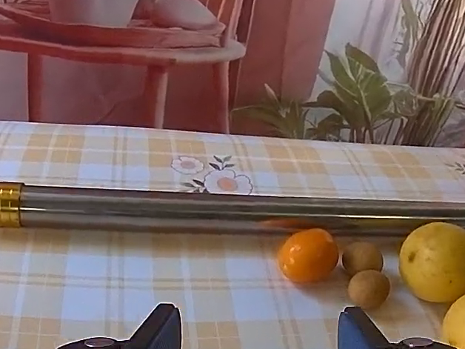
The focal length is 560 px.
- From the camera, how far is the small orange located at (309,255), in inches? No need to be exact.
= 14
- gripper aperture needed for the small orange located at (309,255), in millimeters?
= 42
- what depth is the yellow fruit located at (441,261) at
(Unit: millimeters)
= 343
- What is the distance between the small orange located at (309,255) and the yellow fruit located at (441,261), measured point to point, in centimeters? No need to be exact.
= 9
